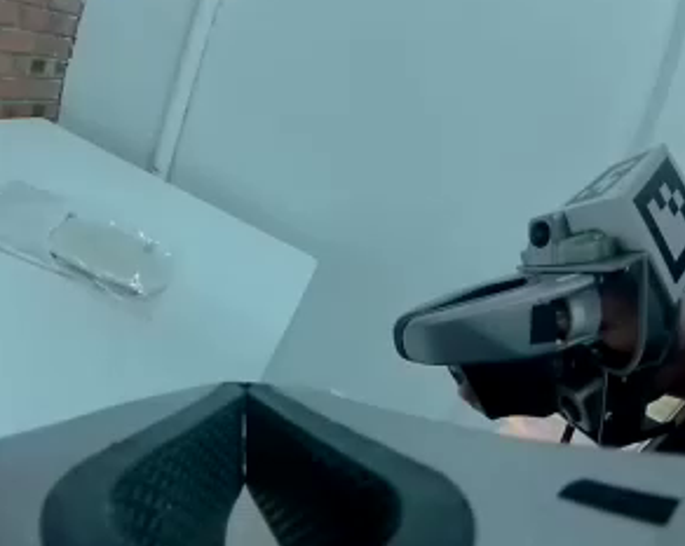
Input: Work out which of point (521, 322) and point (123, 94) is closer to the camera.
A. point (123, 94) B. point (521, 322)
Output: B
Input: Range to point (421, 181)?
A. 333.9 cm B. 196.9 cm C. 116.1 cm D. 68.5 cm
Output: D
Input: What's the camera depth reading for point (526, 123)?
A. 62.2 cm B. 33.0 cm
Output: A
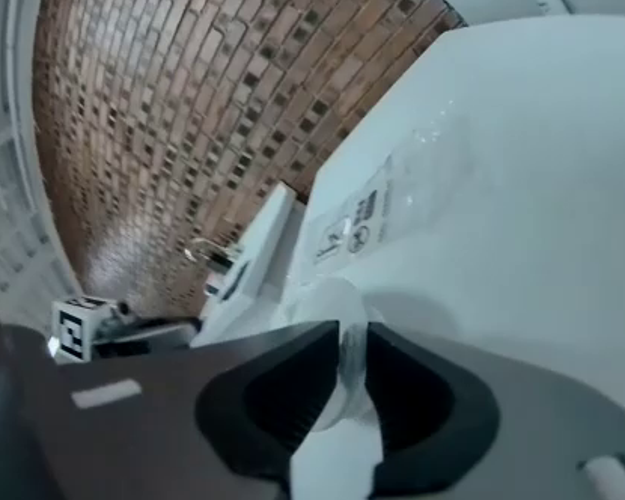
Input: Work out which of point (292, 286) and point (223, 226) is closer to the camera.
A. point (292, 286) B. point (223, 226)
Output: A
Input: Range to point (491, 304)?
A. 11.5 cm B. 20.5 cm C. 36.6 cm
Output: A
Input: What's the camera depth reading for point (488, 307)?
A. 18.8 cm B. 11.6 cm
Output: B
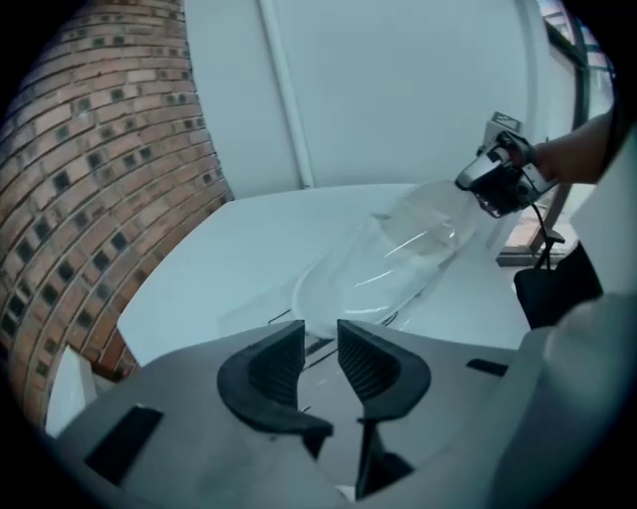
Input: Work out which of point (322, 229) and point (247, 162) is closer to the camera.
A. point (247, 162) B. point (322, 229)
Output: B
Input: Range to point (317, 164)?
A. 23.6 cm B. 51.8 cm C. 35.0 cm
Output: B
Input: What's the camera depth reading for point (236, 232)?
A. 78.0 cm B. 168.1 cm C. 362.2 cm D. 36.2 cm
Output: D
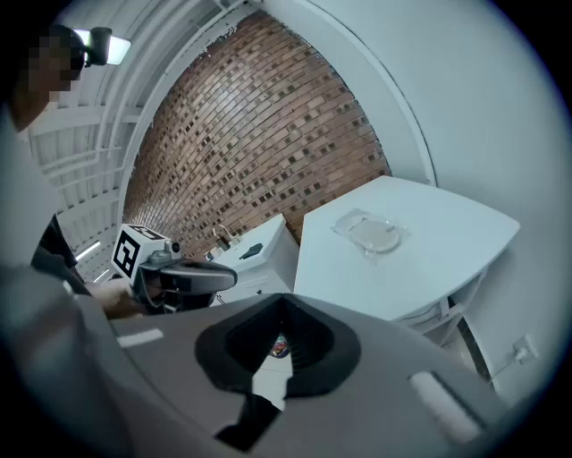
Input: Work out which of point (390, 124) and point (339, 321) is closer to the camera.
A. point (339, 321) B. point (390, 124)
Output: A
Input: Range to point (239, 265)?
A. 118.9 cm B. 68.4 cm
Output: B
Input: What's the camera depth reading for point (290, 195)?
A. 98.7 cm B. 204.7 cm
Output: A
